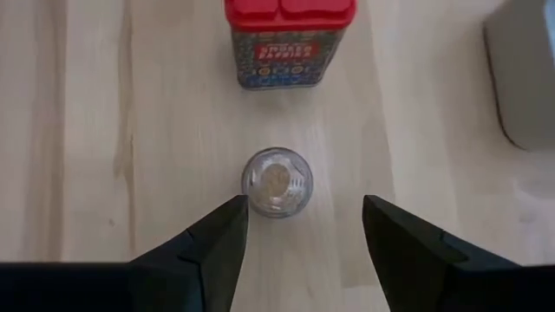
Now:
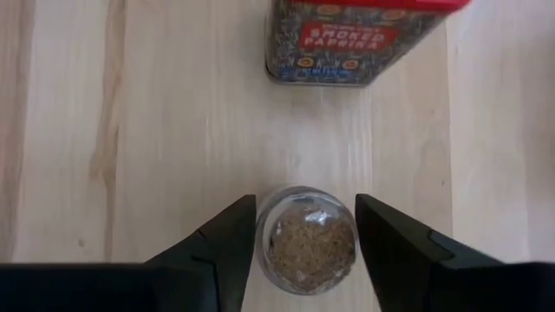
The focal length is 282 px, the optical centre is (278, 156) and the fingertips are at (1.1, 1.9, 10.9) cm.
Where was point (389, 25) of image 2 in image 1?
[310, 40]
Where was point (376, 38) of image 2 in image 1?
[307, 49]
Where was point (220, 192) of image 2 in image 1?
[213, 178]
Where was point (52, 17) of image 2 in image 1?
[78, 60]
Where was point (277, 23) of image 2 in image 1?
[237, 47]
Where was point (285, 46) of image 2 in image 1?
[246, 61]
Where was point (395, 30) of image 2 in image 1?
[316, 43]
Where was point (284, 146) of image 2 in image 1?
[258, 137]
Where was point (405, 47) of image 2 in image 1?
[329, 52]
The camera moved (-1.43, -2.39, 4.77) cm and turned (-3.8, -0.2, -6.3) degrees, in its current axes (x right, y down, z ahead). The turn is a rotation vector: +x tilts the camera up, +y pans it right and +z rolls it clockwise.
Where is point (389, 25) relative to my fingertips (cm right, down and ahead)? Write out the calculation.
In image 1: (310, 40)
Lens distortion: small
With the camera's turn undone = (310, 40) rotated by (3.8, 0.2, 6.3) degrees = (326, 22)
Disparity in x = 326 - 389 = -63 px
Pixels from centre = 326 - 278 = 48 px
Depth = (focal length · move right - pixels from centre · move ahead) / disparity = (282 · (-1.43) - 48 · 4.77) / (-63) = (-403.26 - 228.96) / (-63) = -632.22 / (-63) = 10.0 cm
Right of the camera = (x - centre x) · depth / focal length = (389 - 278) · 10.0 / 282 = 3.9 cm
Down from the camera = (y - centre y) · depth / focal length = (25 - 156) · 10.0 / 282 = -4.6 cm
From the fingertips = (right, down, depth) - fingertips = (3.9, -4.6, 10.0) - (1.1, 1.9, 10.9) = (2.8, -6.5, -0.9) cm
Would closing now pinch that exact spot? no
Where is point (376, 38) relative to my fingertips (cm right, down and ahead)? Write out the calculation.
In image 1: (307, 49)
Lens distortion: small
With the camera's turn undone = (307, 49) rotated by (3.8, 0.2, 6.3) degrees = (322, 31)
Disparity in x = 322 - 376 = -54 px
Pixels from centre = 322 - 278 = 44 px
Depth = (focal length · move right - pixels from centre · move ahead) / disparity = (282 · (-1.43) - 44 · 4.77) / (-54) = (-403.26 - 209.88) / (-54) = -613.14 / (-54) = 11.4 cm
Right of the camera = (x - centre x) · depth / focal length = (376 - 278) · 11.4 / 282 = 4.0 cm
Down from the camera = (y - centre y) · depth / focal length = (38 - 156) · 11.4 / 282 = -4.8 cm
From the fingertips = (right, down, depth) - fingertips = (4.0, -4.8, 11.4) - (1.1, 1.9, 10.9) = (2.9, -6.7, 0.5) cm
Would closing now pinch that exact spot? no
